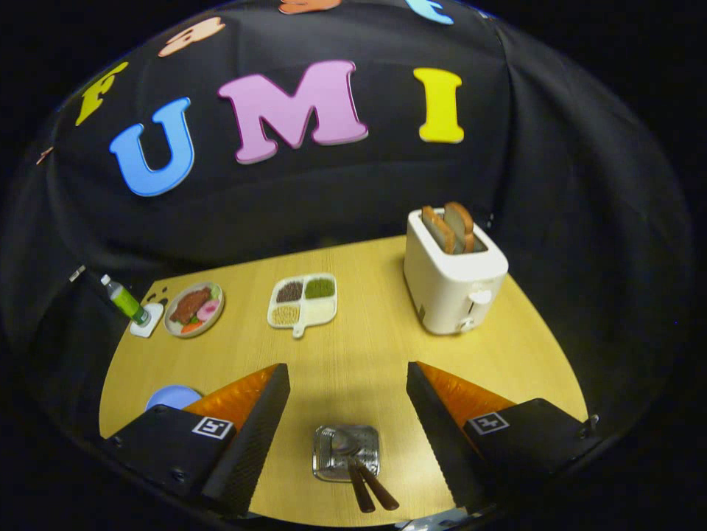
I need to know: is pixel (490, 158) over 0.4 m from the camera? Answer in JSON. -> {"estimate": true}
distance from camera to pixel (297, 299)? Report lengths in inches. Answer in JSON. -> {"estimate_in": 20.5}
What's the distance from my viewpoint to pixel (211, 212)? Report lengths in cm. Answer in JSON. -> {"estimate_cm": 59.1}
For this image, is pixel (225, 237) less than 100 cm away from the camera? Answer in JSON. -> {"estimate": true}
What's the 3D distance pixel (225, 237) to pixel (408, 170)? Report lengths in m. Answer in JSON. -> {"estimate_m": 0.569}
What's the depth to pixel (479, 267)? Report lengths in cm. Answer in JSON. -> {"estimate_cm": 26.9}
